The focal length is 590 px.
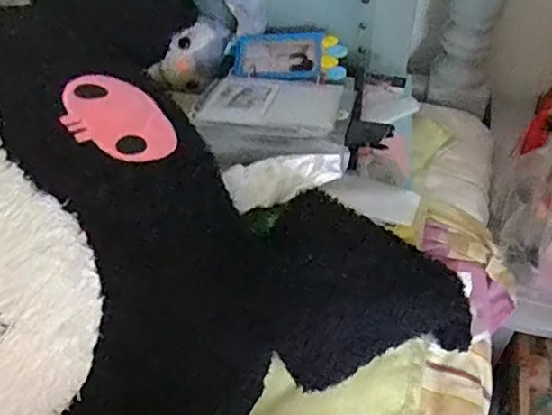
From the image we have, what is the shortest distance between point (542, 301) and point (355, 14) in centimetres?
43.2

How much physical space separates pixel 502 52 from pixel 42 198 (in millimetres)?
820

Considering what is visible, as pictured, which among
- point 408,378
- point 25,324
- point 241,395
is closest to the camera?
point 25,324

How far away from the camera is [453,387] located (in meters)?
0.58

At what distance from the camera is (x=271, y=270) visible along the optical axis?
1.566ft

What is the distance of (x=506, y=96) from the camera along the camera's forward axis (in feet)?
3.23

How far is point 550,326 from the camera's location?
68.6cm

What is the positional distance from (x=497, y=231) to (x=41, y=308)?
521 millimetres

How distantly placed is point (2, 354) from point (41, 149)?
0.14 metres

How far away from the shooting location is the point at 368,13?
0.79 metres

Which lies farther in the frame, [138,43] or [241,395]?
[138,43]

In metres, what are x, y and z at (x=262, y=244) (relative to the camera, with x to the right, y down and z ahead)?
(-0.011, 0.029, 0.479)

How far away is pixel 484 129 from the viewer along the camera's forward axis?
0.82 meters

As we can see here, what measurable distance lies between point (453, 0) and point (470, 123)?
16.9cm

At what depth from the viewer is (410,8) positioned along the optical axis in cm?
78.8

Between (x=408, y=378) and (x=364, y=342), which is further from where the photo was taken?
(x=408, y=378)

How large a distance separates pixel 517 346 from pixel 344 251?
38.5 cm

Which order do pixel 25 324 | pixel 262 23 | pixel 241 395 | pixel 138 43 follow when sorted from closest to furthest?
pixel 25 324, pixel 241 395, pixel 138 43, pixel 262 23

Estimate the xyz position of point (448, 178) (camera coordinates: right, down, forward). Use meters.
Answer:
(0.220, -0.037, 0.747)

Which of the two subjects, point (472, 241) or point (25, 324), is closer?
point (25, 324)

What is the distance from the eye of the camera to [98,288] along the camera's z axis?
1.245ft

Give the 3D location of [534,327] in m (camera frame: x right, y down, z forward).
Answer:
(0.307, 0.142, 0.693)

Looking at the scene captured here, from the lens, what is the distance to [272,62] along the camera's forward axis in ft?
2.37
